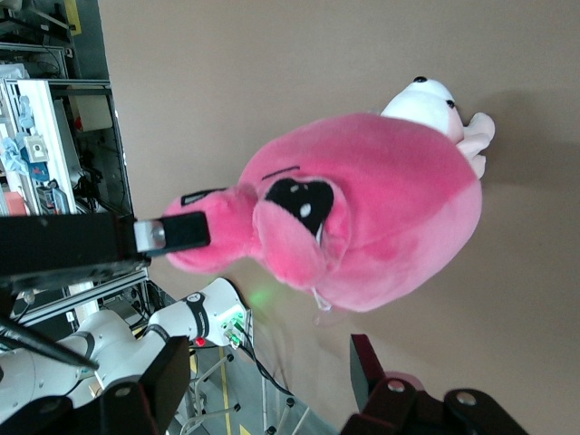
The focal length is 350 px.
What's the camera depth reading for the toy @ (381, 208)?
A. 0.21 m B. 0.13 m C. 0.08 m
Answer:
A
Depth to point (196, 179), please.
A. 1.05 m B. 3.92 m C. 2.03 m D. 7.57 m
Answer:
A
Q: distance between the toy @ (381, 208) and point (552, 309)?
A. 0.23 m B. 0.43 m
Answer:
B
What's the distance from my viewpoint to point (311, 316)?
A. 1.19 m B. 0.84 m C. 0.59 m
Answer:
B
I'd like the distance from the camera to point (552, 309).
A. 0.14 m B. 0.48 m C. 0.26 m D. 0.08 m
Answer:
B
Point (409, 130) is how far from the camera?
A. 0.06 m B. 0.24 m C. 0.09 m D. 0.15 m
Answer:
B
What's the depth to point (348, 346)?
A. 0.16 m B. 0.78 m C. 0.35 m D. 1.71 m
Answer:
B
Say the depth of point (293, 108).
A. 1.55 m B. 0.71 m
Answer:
B
